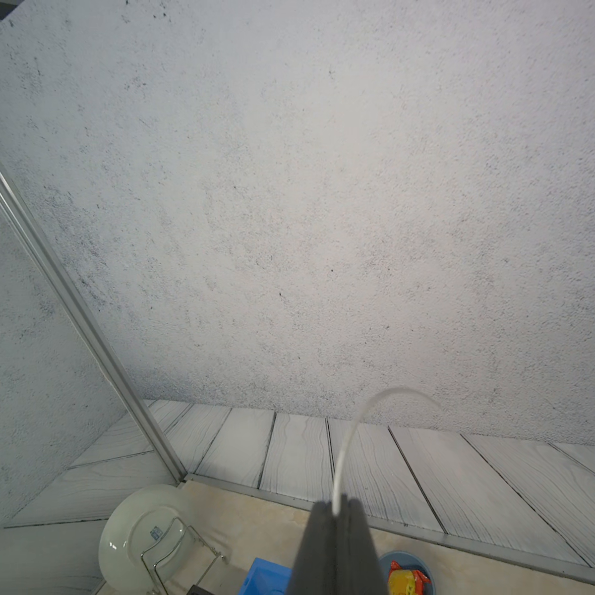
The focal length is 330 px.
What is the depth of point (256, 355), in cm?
62.2
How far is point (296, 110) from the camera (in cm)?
39.2
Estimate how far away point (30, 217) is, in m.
0.655
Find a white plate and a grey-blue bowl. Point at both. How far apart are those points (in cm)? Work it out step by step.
White plate: at (143, 517), depth ≈ 63.5 cm
Grey-blue bowl: at (407, 561), depth ≈ 58.5 cm
Offset across the image ≈ 49.6 cm
Depth offset = 63.5 - 58.5 = 5.0 cm
Straight-line distance = √(offset across the image² + depth offset²) = √(49.6² + 5.0²) = 49.9 cm
